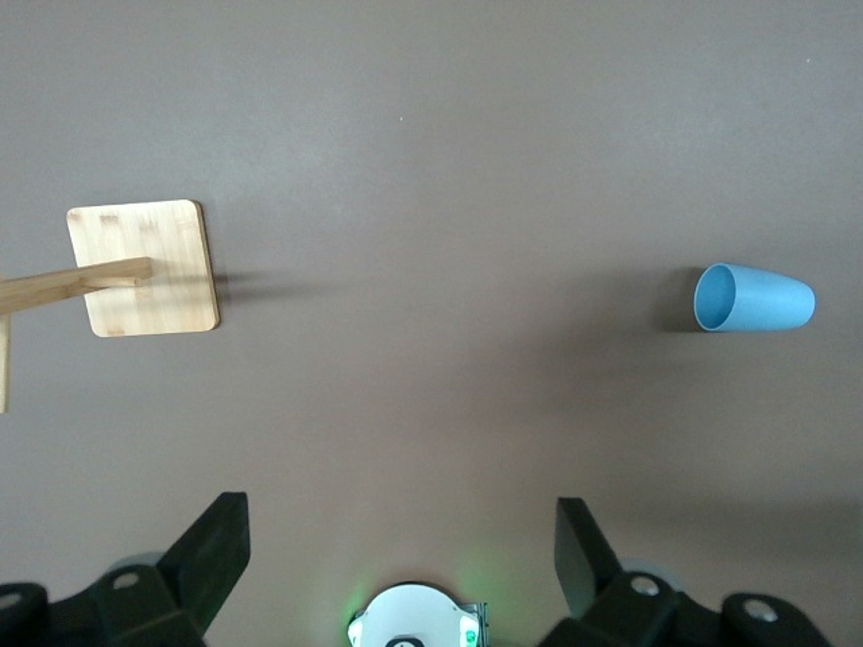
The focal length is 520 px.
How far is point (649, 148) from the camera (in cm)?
60.2
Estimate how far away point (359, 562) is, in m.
0.74
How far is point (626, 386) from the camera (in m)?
0.67
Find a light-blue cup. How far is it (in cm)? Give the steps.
Position in the image: (738, 299)
Edge pixels: (754, 268), (754, 330)
Span in pixels = 330 - 268 = 62 px
Actual span ≈ 7.3 cm
Depth = focal length × actual span / span in pixels = 520 × 7.3 / 62 = 61.2 cm
